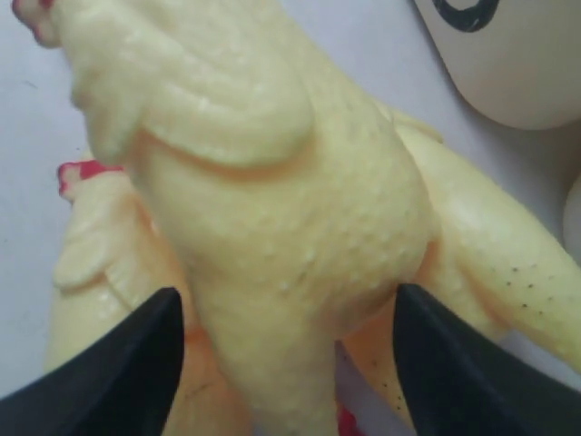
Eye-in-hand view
Query: Can you tell how far the point at (444, 127) is from the camera? No need to be exact.
Result: 25 cm.
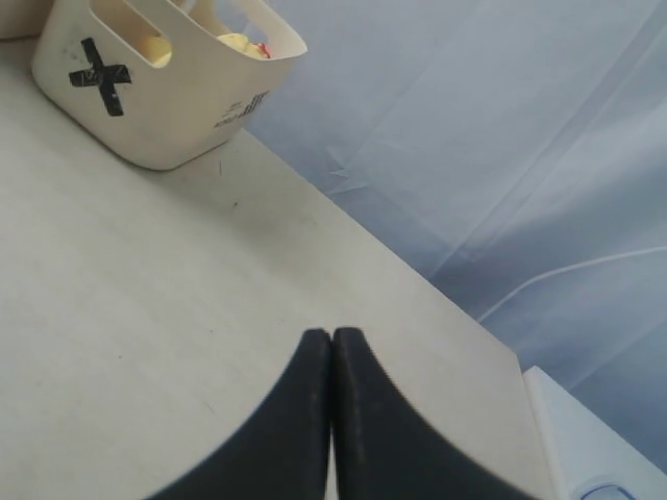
Query: Can you tell how far the point at (246, 207) is from the camera? No need to be exact.
Result: 55 cm.
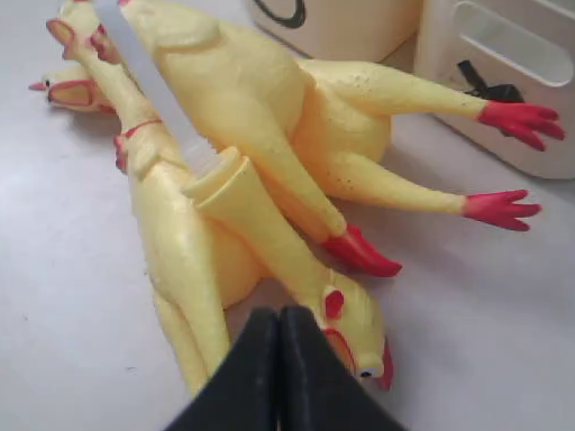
Query: Can you tell how far the point at (7, 45) is from the camera? No need to be exact.
Result: 49 cm.
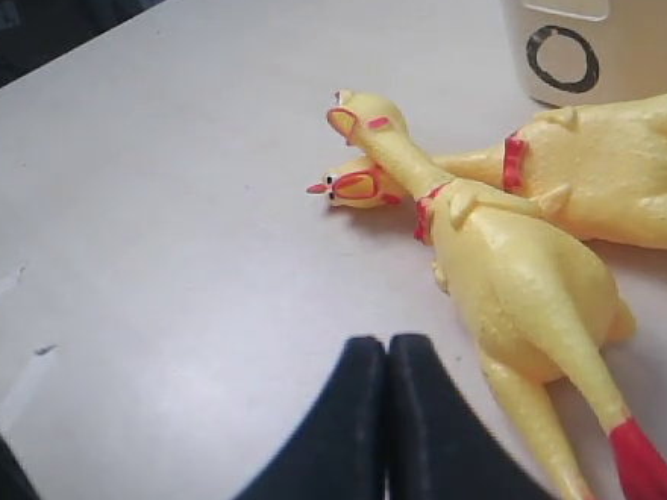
Query: Can you tell how far the point at (626, 246) is from the camera? No need to be exact.
Result: 45 cm.
